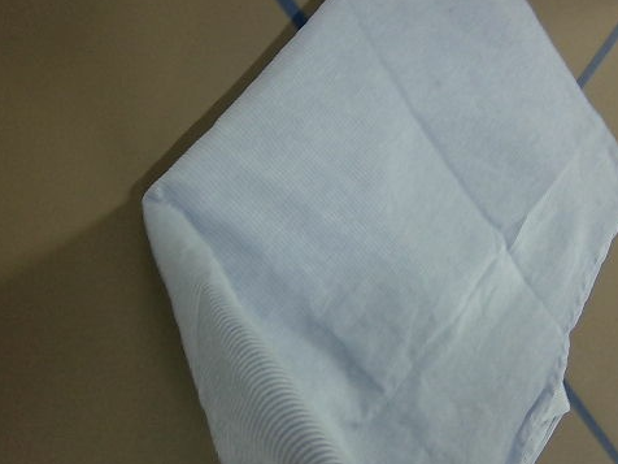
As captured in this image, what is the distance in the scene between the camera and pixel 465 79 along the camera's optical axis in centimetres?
43.2

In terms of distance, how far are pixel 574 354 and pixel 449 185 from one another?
8.29 inches

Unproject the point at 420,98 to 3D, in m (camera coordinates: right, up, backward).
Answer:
(0.076, 0.091, -0.409)

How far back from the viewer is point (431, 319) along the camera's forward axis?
1.413 ft

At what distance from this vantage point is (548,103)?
18.93 inches

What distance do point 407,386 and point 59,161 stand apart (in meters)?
0.27

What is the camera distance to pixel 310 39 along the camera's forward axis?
365 mm

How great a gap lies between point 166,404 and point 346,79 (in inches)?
8.68

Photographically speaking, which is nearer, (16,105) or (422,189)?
(16,105)

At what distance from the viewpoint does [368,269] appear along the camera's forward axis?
0.40m

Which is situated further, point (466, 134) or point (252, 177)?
point (466, 134)

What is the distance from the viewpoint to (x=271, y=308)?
368 mm

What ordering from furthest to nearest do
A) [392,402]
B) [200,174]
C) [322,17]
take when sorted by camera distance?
[392,402]
[322,17]
[200,174]

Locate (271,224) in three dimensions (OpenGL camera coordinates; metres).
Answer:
(-0.022, 0.005, -0.364)

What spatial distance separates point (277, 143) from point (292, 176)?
0.02 m

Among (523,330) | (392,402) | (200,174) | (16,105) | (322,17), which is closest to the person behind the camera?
(16,105)

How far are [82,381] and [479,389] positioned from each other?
0.29 metres

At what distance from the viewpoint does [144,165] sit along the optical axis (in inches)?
12.77

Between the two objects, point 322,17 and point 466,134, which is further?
point 466,134

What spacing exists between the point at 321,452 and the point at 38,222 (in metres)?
0.19

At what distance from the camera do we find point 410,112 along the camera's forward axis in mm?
405

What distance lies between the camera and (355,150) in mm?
390

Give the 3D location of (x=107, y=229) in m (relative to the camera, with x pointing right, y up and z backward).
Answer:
(-0.105, 0.001, -0.317)
